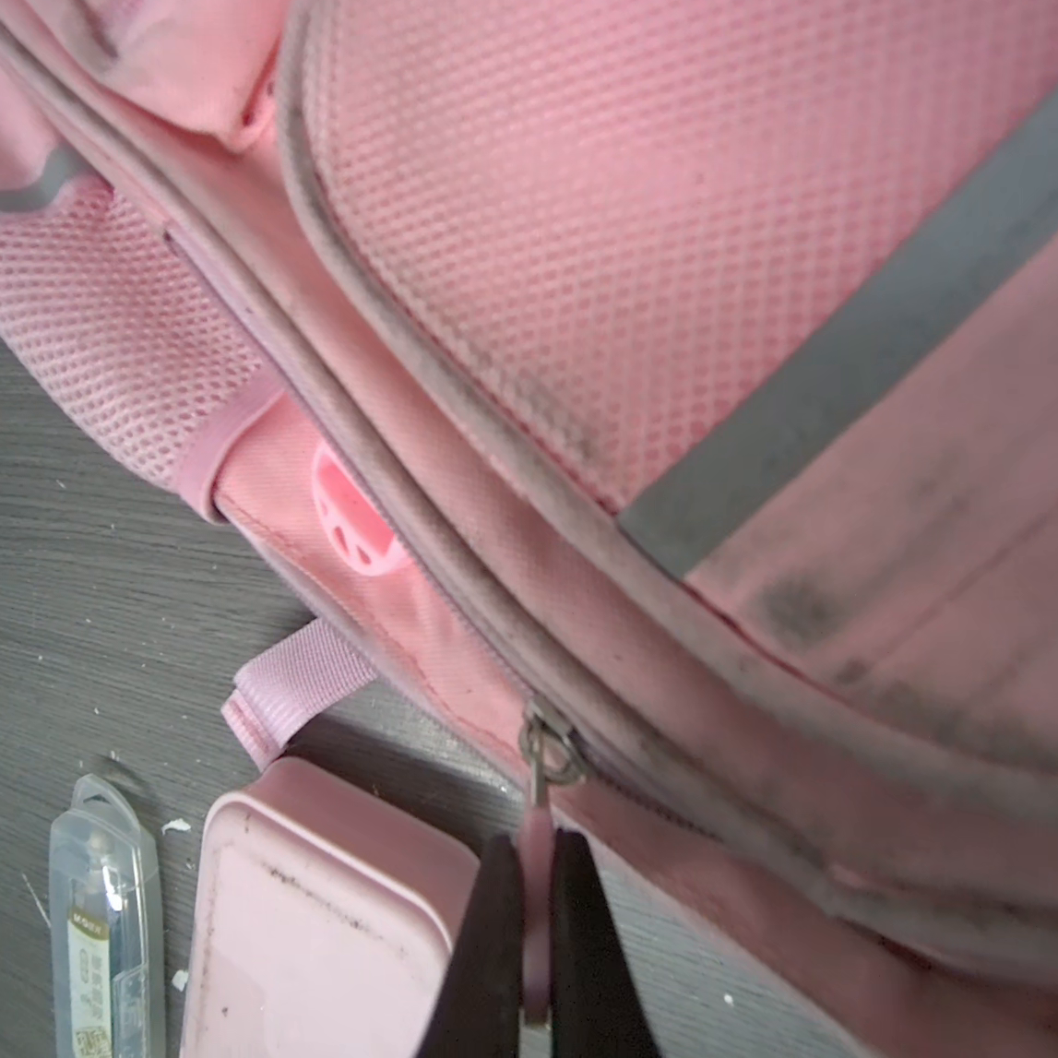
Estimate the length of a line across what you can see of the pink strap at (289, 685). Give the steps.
Actual size ≈ 2.4 cm
Endpoints: (264, 653), (314, 716)
Apparent size = sqrt((314 - 264)^2 + (716 - 653)^2) = 80 px
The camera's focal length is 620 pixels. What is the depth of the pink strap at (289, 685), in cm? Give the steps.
Depth = focal length * actual size / apparent size = 620 * 2.4 / 80 = 18.6 cm
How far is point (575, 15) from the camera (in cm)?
7.7
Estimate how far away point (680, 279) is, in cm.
7.6
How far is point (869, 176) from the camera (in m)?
0.068
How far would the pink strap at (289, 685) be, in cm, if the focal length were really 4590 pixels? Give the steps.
Depth = focal length * actual size / apparent size = 4590 * 2.4 / 80 = 137.7 cm
